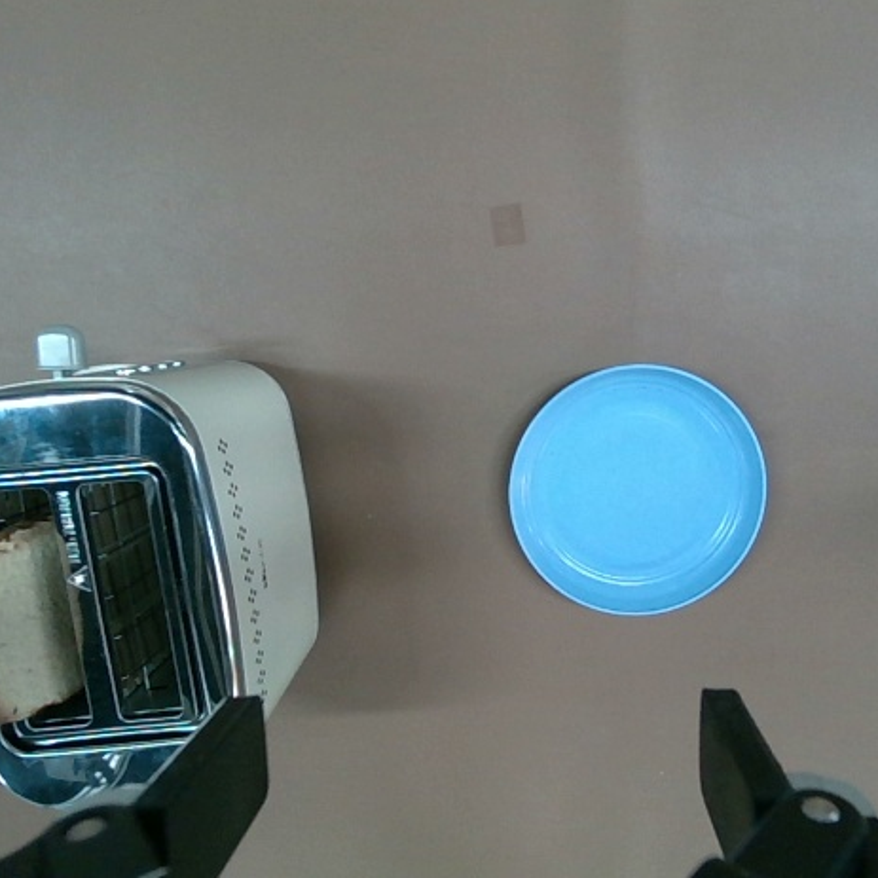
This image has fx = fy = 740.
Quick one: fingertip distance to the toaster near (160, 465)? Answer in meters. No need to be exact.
approximately 0.30 m
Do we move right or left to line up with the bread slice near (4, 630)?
left
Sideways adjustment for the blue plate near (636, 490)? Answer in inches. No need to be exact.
right: 4 in
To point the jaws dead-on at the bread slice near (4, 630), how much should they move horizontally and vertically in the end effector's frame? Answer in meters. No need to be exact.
left: 0.27 m, then down: 0.06 m
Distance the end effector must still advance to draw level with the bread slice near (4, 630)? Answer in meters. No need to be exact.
approximately 0.21 m
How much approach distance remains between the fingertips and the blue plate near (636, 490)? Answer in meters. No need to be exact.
approximately 0.42 m
